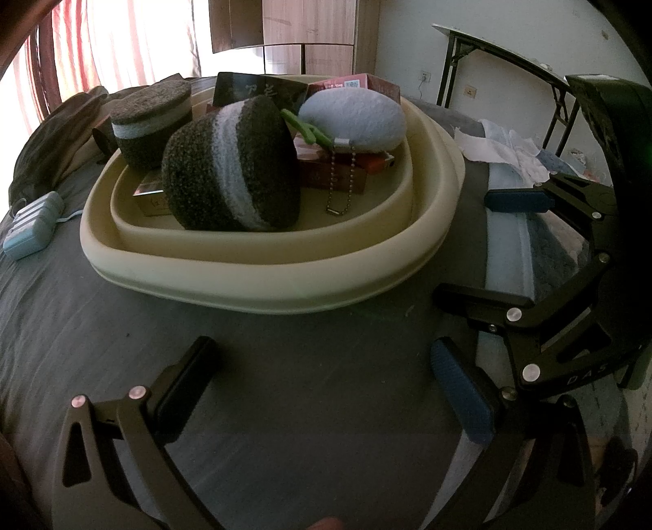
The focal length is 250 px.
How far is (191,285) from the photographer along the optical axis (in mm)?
87

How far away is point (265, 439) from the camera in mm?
105

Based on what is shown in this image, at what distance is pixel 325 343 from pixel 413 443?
0.260 feet

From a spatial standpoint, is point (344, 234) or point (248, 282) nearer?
point (248, 282)

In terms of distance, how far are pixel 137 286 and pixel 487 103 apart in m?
2.236

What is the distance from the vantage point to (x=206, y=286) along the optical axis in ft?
0.284

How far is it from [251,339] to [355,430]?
0.079 metres

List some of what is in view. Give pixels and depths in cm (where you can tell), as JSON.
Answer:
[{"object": "pale band", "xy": [228, 167]}, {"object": "pale blue case", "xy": [33, 228]}, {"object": "folding table", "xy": [512, 58]}, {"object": "cream basin", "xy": [265, 281], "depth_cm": 8.6}, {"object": "bead chain", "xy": [351, 180]}]

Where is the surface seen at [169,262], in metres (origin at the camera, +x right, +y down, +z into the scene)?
(-0.063, -0.001, 0.089)

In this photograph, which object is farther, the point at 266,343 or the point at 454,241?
the point at 454,241

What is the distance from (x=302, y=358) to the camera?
0.135 metres

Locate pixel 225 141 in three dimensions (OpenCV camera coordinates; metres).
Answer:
(-0.041, -0.052, 0.091)

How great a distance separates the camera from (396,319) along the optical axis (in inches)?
5.98

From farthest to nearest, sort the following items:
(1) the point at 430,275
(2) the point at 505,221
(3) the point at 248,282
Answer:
1. (2) the point at 505,221
2. (1) the point at 430,275
3. (3) the point at 248,282

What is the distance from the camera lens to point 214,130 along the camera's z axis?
91mm

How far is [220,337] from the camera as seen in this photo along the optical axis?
0.454 ft

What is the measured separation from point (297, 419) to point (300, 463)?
25mm

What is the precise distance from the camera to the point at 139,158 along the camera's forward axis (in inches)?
5.44
